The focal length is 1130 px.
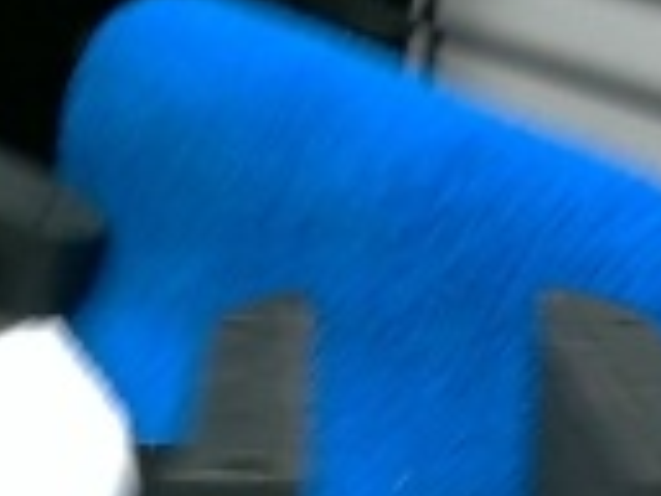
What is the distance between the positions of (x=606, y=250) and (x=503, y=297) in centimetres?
1.5

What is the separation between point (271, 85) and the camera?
0.18 metres

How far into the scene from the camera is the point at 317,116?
0.17 meters

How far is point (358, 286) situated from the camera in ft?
0.52

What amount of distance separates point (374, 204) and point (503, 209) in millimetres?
21

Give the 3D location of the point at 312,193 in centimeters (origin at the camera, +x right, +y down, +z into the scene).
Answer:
(-0.3, -0.8, 16.6)

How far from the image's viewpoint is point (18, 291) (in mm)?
202

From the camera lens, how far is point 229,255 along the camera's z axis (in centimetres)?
17.9

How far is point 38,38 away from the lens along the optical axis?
1511 mm

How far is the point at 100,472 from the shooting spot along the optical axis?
506 mm

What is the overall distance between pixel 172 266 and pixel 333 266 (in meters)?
0.04

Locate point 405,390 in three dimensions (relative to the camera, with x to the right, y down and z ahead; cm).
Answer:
(1.0, 1.9, 15.0)

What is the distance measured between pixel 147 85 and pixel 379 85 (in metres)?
0.05

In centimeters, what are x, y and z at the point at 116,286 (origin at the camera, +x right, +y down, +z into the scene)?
(-3.9, 0.7, 20.2)

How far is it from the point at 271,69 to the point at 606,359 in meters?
0.10

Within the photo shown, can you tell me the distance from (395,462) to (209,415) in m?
0.07

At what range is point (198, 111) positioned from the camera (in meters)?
0.19

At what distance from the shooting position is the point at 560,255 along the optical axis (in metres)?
0.14
